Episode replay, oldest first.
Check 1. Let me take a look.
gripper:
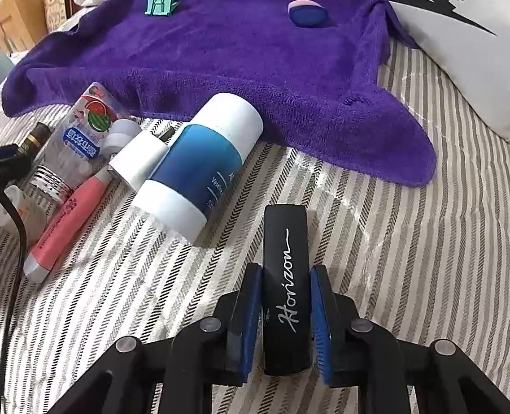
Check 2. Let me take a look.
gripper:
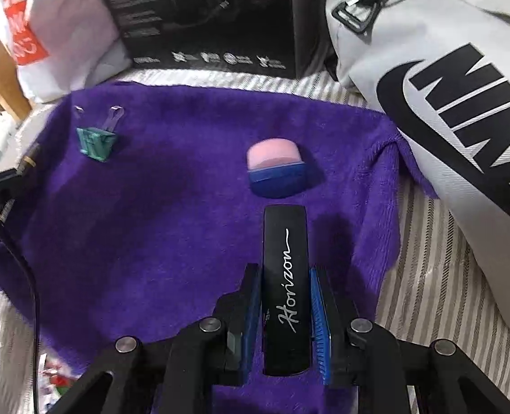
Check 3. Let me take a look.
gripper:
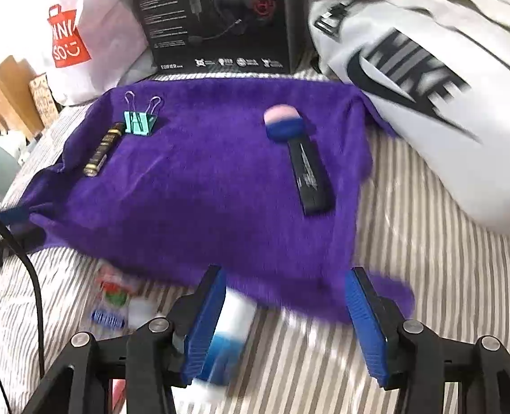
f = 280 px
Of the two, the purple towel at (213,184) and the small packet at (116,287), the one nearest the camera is the small packet.
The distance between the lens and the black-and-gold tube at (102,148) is 29.5 cm.
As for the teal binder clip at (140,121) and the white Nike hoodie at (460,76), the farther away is the teal binder clip.
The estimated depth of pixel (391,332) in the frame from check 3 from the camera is 7.0 cm.
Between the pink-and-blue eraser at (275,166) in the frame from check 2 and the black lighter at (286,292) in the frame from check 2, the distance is 8.3 cm.
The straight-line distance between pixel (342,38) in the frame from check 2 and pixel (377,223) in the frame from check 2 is 13.8 cm.
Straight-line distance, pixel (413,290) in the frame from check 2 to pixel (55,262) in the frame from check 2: 27.0 cm.
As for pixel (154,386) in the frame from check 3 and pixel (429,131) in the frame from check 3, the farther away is pixel (429,131) in the frame from check 3.
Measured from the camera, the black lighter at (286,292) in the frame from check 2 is 11.1 cm away.
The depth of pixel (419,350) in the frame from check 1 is 6.2 cm.
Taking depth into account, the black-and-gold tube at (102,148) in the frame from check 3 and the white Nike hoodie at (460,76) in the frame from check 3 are 36.3 cm apart.
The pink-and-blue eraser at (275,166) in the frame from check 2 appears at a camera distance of 16.8 cm.
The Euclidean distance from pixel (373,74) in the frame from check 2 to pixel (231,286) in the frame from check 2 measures 15.9 cm.
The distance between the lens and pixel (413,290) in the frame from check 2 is 14.1 cm.
